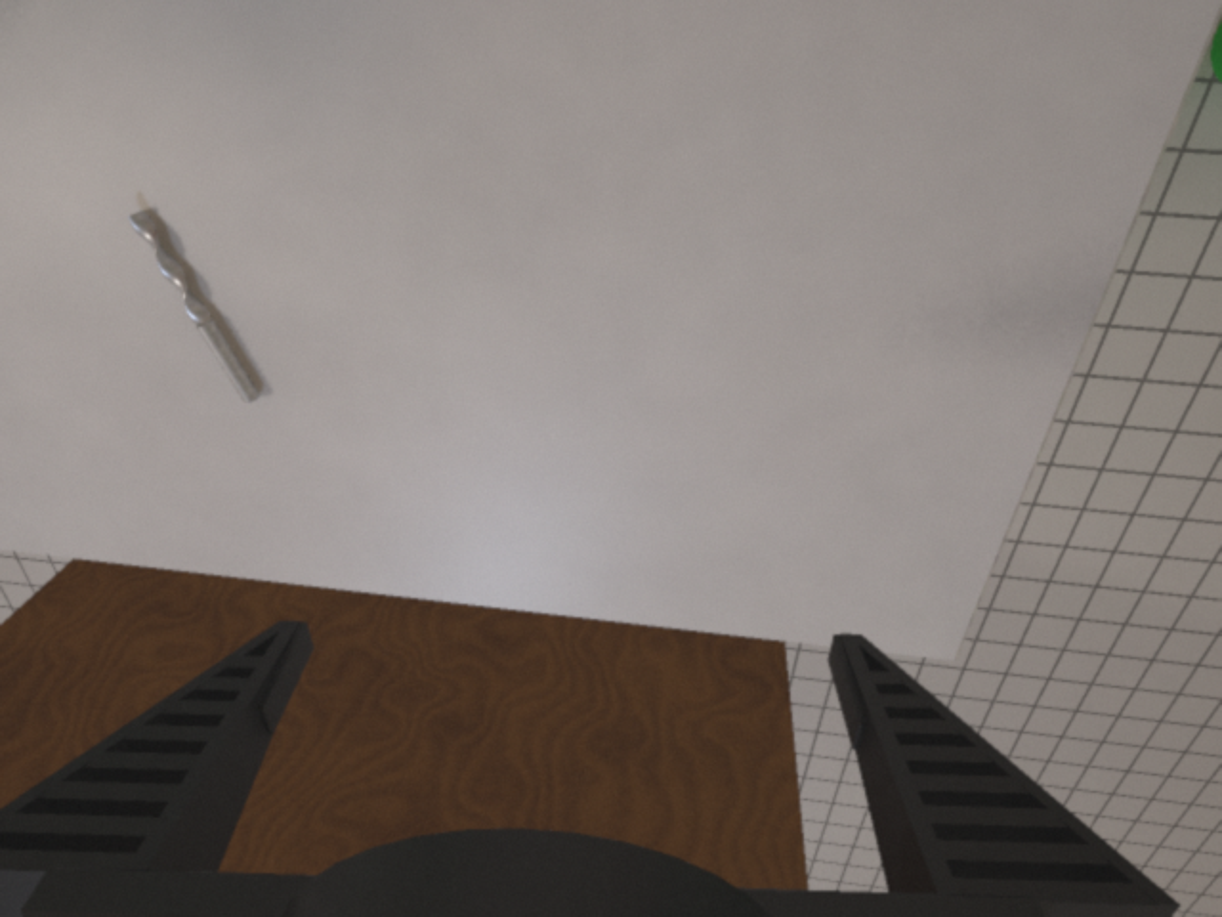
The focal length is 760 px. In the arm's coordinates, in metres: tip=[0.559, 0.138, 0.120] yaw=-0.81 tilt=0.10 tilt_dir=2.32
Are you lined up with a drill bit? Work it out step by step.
Drill bit: at (197, 310)
Spot straight below the gripper: (629, 377)
Gap right in the image ≈ -0.133 m
Gap up in the image ≈ 0.015 m
Image right, in the arm's axes = (cos(yaw), sin(yaw)) = (cos(-0.81), sin(-0.81)) = (0.689, -0.724)
Image up, in the arm's axes = (-sin(yaw), cos(yaw)) = (0.724, 0.689)
Move = gap right * image right + gap up * image up = -0.133 * (0.689, -0.724) + 0.015 * (0.724, 0.689) = (-0.081, 0.107) m
Goal = tip + move = (0.559, 0.138) + (-0.081, 0.107) = (0.478, 0.245) m
Distance to move = sqrt((-0.081)^2 + 0.107^2) = 0.134 m
Lined up (within 0.02 m)? 0.134 >= 0.02, so no
